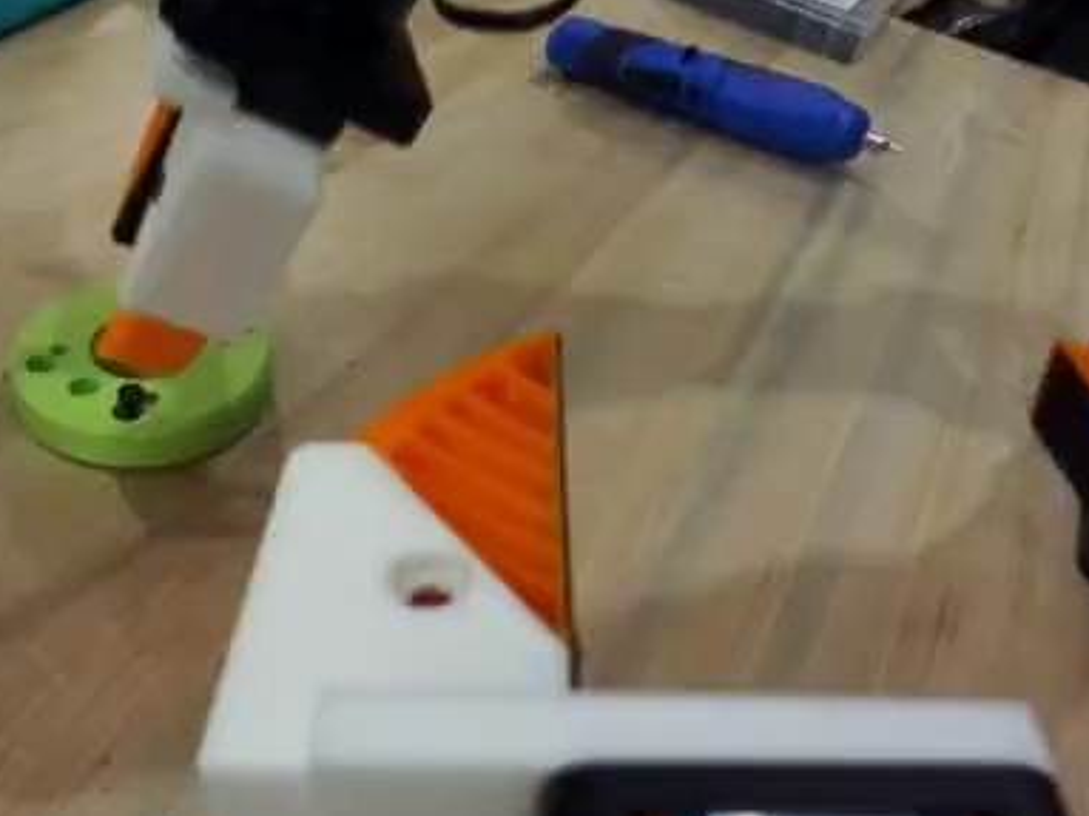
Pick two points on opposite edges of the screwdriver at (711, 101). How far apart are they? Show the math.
True span ~ 4.4 cm
Opposite edges: (703, 129), (726, 58)
Apparent span = sqrt((726 - 703)**2 + (129 - 58)**2) = 75 px
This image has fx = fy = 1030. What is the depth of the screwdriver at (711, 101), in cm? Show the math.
Depth = focal length * true span / apparent span = 1030 * 4.4 / 75 = 60.4 cm
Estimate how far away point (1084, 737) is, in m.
0.344
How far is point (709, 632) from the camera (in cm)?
34.8
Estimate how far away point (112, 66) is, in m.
0.567
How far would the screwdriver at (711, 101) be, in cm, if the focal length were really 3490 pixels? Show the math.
Depth = focal length * true span / apparent span = 3490 * 4.4 / 75 = 204.7 cm
